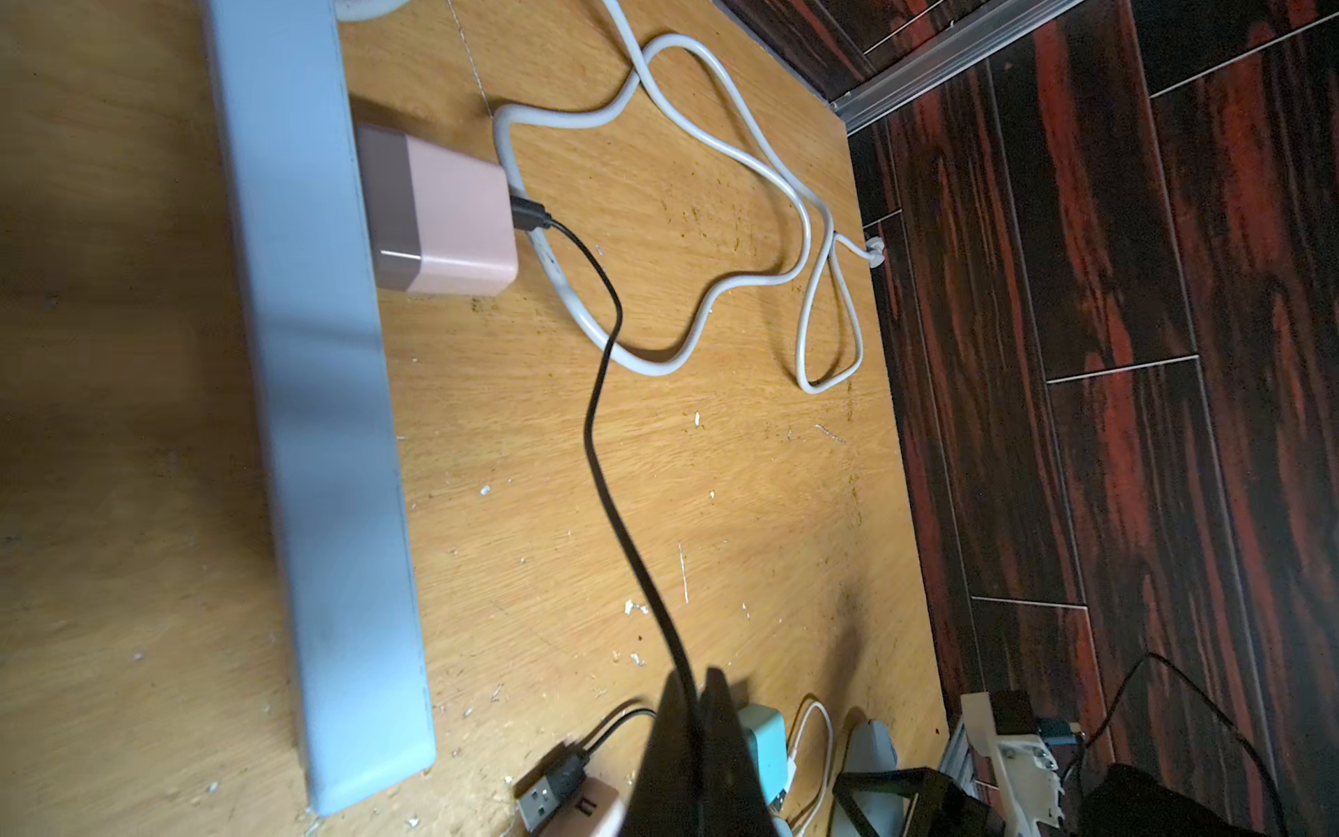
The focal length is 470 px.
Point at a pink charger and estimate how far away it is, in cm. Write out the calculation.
Location: (434, 196)
Opposite edges: (367, 217), (509, 199)
Size in pixels = sqrt((509 - 367)**2 + (217 - 199)**2) = 143 px
True size ~ 4.5 cm
Distance = focal length * true size / size in pixels = 470 * 4.5 / 143 = 14.8 cm
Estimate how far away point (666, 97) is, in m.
0.30
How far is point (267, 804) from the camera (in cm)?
13.5
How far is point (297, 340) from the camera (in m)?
0.12
